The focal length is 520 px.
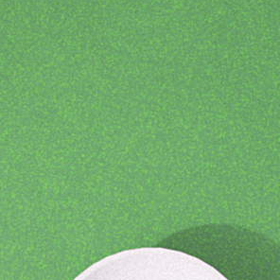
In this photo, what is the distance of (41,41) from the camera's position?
367 millimetres

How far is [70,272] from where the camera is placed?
11.92 inches

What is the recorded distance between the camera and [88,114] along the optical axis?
34.2cm

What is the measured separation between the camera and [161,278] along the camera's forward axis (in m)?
0.28

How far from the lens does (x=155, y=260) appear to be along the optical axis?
276 mm

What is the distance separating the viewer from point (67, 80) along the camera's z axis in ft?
1.16

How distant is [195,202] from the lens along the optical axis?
314 millimetres

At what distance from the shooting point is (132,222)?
312 millimetres
